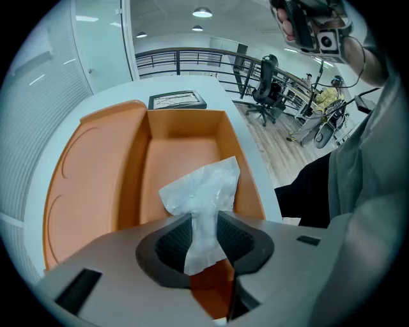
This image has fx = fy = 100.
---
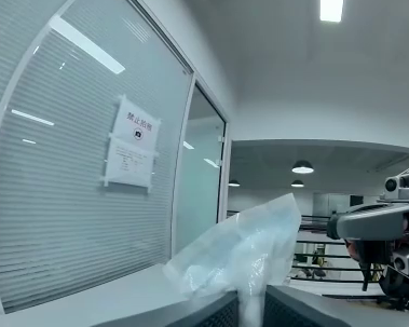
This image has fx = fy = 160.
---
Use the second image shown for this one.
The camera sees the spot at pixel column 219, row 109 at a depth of two thousand ninety-five millimetres.
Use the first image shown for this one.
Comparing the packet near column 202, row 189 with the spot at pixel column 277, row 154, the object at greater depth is the spot at pixel column 277, row 154.
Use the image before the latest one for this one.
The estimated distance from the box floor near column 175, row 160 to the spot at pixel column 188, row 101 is one hundred eighty-nine millimetres.
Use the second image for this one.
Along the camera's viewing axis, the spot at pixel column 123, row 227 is eight hundred eighty-four millimetres out.
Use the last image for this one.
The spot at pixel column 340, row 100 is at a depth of one thousand eight hundred twenty-seven millimetres.
